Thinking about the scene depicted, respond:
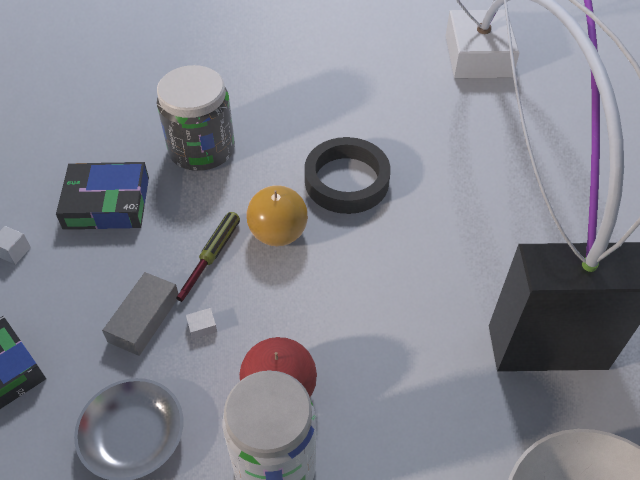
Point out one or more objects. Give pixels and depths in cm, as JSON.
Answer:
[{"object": "jar", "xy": [196, 117], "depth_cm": 81.3}]

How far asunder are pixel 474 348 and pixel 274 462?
10.63 inches

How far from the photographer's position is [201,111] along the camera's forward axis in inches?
31.77

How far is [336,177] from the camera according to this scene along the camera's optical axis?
87.6 centimetres

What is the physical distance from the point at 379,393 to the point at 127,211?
34.3cm

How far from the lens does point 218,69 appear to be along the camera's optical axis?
0.998 metres

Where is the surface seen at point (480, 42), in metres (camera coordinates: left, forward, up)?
(-0.214, 0.963, 0.263)

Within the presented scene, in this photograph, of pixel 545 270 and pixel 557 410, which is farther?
pixel 557 410

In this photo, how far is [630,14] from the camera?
1.076 meters

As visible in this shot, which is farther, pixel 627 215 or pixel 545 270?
pixel 627 215

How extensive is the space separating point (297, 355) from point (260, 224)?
0.562 feet

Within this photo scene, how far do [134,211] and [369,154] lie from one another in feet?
0.933

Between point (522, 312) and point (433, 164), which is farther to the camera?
point (433, 164)

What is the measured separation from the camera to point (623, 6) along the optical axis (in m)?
1.088

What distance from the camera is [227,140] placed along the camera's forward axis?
865 mm

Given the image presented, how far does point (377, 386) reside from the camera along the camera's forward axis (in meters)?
0.709

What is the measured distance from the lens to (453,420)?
27.06 inches

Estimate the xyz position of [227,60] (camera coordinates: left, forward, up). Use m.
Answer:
(0.129, 1.010, 0.251)
